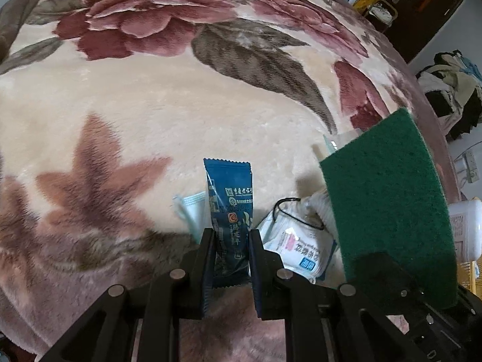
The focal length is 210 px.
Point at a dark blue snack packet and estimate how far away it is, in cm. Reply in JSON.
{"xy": [228, 178], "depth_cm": 11.9}
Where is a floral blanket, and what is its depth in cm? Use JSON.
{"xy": [135, 71], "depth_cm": 24.6}
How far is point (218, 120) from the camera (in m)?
0.23
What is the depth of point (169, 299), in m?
0.06
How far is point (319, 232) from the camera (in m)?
0.20
